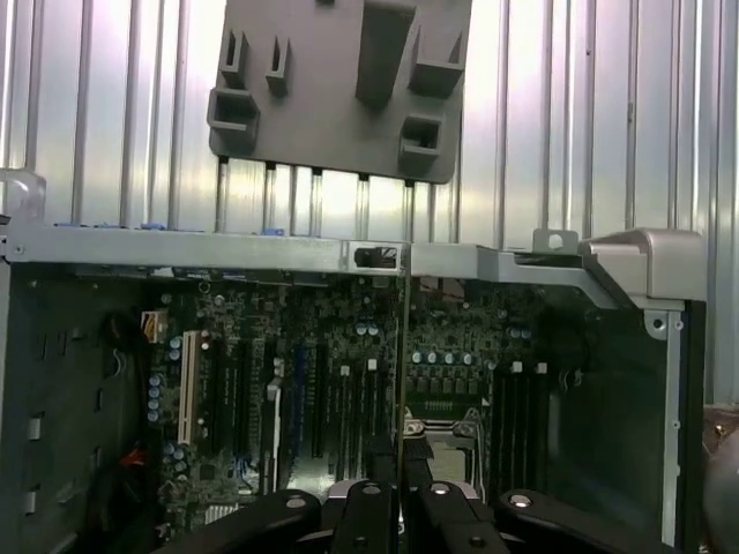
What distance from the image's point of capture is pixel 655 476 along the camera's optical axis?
9.24 inches

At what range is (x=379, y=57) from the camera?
0.313 metres

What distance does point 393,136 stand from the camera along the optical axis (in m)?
0.388

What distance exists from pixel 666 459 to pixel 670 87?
347mm

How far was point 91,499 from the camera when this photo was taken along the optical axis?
0.289 m

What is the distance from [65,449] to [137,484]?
0.264ft

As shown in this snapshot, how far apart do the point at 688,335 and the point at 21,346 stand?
0.334 meters

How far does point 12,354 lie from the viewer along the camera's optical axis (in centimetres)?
21.9

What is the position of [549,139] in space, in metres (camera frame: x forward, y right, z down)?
(0.402, 0.159, -0.127)

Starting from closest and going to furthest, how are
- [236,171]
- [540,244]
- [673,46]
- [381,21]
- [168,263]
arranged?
1. [168,263]
2. [540,244]
3. [381,21]
4. [236,171]
5. [673,46]

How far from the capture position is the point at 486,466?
370 mm

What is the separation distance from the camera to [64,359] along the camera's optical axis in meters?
0.260

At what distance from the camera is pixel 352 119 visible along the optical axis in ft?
1.267

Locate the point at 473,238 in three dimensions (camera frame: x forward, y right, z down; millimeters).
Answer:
(395, 90, -38)

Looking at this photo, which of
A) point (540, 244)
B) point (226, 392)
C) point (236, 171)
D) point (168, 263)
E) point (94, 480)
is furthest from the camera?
point (236, 171)

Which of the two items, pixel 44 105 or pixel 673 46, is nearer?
pixel 44 105

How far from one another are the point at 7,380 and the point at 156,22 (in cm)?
31.8

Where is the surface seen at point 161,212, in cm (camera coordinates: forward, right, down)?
(38.2, -17.5, -5.9)

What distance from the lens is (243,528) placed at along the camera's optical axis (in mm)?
94

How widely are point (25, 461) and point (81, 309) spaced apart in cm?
8.6

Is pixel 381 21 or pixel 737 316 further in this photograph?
pixel 737 316

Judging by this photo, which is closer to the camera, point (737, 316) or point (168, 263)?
point (168, 263)

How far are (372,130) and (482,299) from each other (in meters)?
0.169
